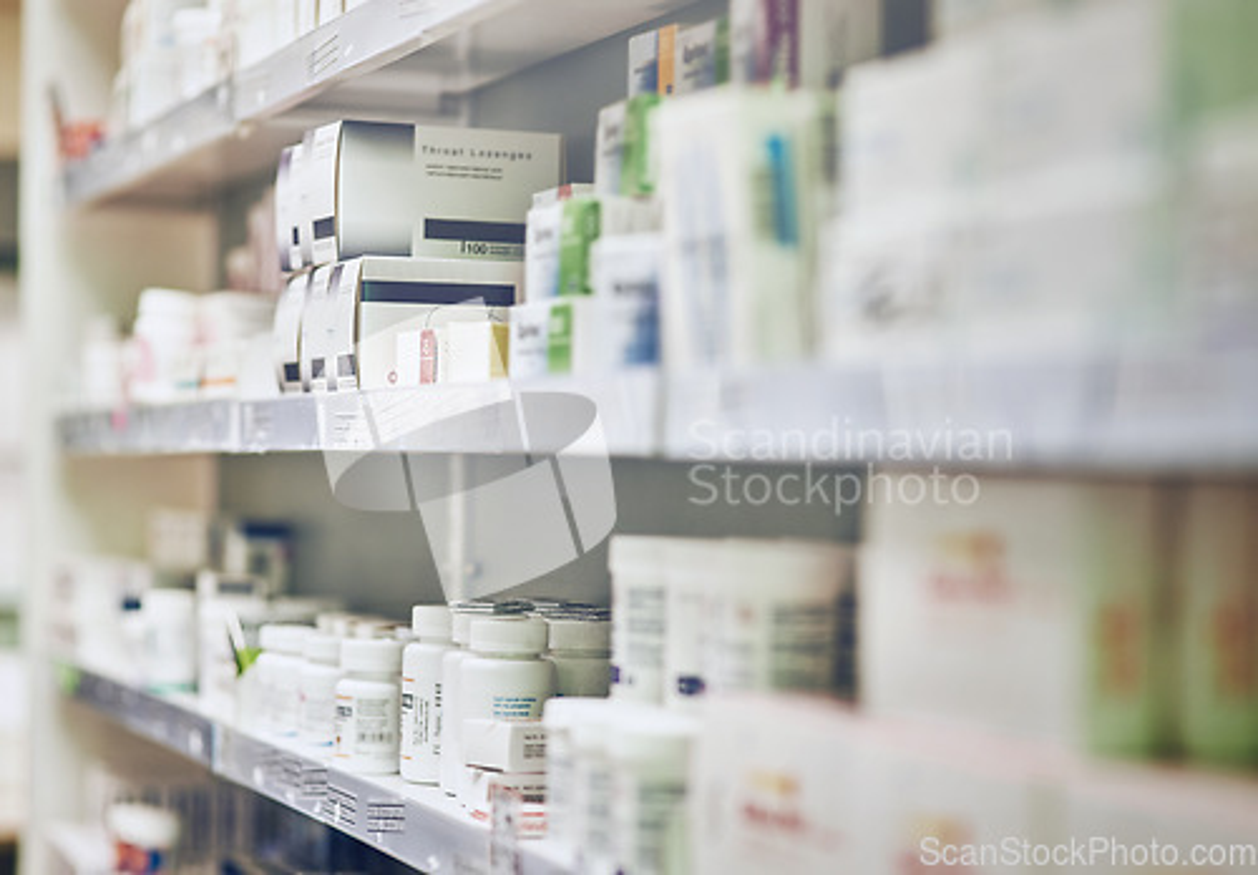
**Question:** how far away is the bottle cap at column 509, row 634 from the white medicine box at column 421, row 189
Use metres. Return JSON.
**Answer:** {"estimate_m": 0.27}

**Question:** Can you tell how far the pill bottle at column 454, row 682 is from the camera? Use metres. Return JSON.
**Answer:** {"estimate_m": 1.33}

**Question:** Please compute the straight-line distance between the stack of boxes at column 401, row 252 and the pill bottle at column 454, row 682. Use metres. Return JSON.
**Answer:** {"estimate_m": 0.25}

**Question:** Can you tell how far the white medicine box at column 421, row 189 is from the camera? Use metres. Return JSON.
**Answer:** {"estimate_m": 1.43}

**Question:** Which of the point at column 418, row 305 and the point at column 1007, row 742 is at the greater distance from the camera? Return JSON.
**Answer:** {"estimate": "point at column 418, row 305"}

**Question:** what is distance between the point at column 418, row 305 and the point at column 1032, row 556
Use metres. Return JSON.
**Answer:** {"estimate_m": 0.53}

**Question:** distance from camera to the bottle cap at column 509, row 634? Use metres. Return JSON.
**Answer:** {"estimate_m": 1.31}

